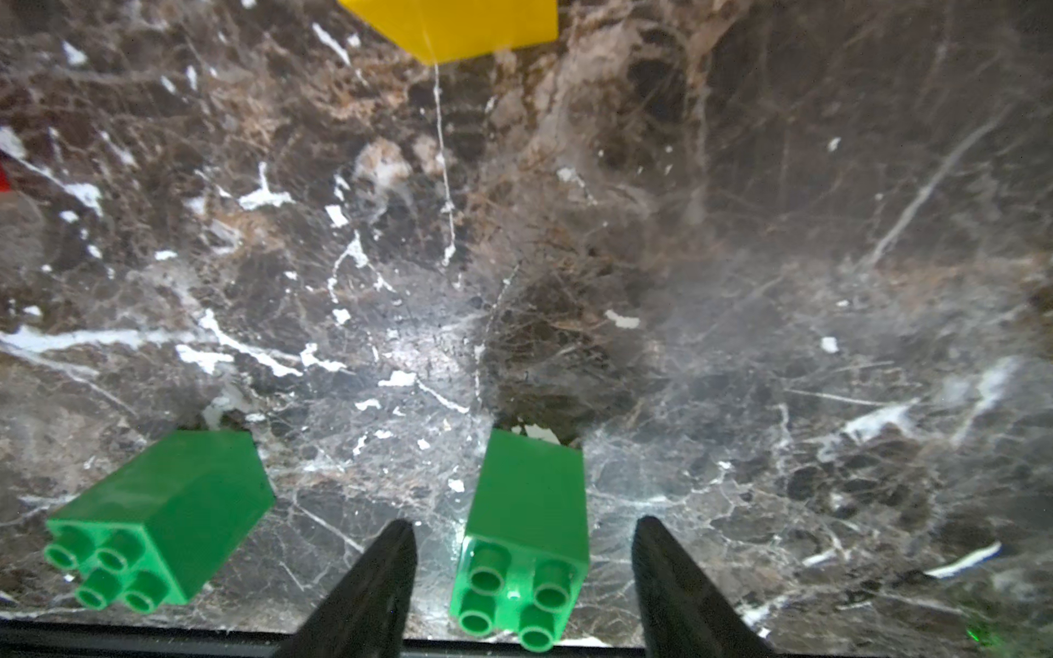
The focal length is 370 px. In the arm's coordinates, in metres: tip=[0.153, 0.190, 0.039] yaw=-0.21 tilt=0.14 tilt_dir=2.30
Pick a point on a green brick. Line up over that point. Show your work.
Green brick: pixel (151, 531)
Spot straight below the gripper: (527, 537)
Error right in the picture ~ -0.105 m
Error up in the picture ~ -0.006 m
Picture right, in the arm's axes = (cos(yaw), sin(yaw)) = (cos(-0.21), sin(-0.21)) = (0.978, -0.208)
Picture up, in the arm's axes = (-sin(yaw), cos(yaw)) = (0.208, 0.978)
Move = error right * picture right + error up * picture up = -0.105 * (0.978, -0.208) + (-0.006) * (0.208, 0.978) = (-0.104, 0.016) m
Goal = tip + move = (0.153, 0.190) + (-0.104, 0.016) = (0.049, 0.206) m
Distance to move = sqrt((-0.104)**2 + 0.016**2) = 0.105 m
Already lined up (within 0.02 m)? 0.105 >= 0.02, so no
